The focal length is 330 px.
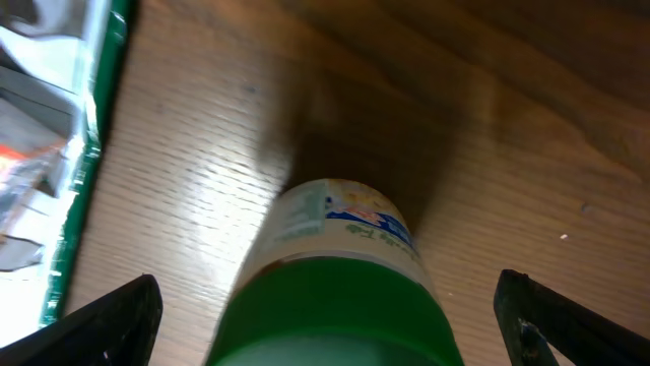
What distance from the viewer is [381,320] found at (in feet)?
0.212

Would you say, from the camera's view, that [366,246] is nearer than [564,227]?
Yes

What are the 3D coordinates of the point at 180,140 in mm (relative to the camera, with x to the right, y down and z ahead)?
(-59, -17, 137)

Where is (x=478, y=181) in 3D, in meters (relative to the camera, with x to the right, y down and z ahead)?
(0.066, 0.000, 0.138)

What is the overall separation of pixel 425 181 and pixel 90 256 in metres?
0.161

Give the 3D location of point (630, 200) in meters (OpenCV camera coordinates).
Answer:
(0.130, 0.008, 0.138)

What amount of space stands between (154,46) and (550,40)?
0.481 ft

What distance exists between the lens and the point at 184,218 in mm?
150

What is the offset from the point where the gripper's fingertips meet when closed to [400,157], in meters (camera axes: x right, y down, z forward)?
(0.033, -0.045, 0.041)

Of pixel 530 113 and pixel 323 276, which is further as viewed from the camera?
pixel 530 113

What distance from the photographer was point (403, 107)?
12.9cm

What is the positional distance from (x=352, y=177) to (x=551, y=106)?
0.082 meters

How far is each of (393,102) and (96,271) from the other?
0.530 ft

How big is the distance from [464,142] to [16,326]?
225 mm

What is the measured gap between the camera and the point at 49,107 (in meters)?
0.121

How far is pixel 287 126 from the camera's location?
0.437 feet

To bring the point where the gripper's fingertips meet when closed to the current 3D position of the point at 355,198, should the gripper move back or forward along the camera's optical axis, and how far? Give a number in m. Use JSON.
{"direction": "forward", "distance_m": 0.021}

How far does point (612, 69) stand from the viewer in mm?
121

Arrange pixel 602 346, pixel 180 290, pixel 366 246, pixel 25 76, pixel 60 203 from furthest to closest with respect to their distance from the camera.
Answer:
pixel 180 290, pixel 60 203, pixel 25 76, pixel 366 246, pixel 602 346

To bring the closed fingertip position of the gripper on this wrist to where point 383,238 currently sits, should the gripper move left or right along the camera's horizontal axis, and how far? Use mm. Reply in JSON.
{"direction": "right", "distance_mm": 18}

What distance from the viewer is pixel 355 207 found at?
0.108 metres

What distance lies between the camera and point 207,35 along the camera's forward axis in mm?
122

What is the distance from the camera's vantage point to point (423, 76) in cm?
12.5

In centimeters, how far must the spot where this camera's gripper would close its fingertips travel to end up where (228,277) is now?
8.1

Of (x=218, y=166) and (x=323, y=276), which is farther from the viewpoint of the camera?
(x=218, y=166)

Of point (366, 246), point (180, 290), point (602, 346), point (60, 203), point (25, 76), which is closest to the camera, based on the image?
point (602, 346)

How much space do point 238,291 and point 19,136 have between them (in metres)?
0.095
